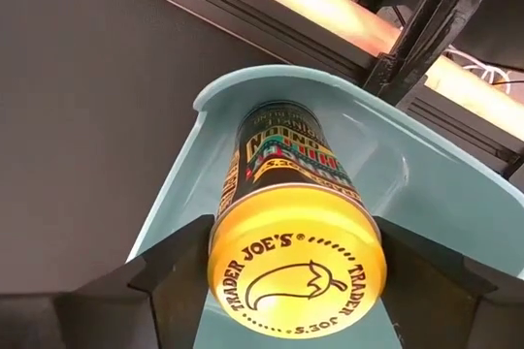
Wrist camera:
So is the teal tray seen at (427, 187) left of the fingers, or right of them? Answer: Right
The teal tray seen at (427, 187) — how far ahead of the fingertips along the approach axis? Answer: 59 mm
